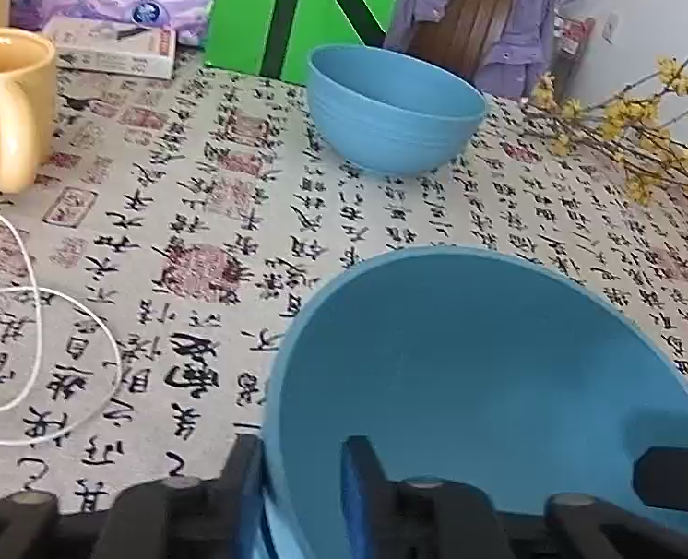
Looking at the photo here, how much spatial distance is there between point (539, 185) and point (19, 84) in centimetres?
43.7

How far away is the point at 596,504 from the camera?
0.094 metres

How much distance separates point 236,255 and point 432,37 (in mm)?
961

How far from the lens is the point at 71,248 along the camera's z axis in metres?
0.359

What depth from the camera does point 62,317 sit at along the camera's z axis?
0.314 m

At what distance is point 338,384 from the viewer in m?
0.191

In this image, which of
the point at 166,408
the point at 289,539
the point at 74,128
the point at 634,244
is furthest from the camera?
the point at 634,244

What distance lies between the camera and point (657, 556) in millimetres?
80

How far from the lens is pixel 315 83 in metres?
0.482

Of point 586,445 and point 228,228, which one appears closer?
point 586,445

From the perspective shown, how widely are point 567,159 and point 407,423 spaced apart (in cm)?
54.0

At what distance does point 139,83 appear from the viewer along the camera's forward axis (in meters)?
0.562

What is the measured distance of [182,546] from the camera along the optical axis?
91 millimetres

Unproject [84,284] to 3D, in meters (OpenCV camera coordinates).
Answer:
(-0.133, 0.003, 0.338)

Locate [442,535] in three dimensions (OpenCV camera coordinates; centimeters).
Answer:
(1.3, 3.3, 8.5)

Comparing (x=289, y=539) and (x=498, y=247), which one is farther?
(x=498, y=247)

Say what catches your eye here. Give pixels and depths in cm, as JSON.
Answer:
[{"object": "blue bowl", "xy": [486, 396], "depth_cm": 22.0}]

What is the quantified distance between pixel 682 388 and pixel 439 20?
113.5cm
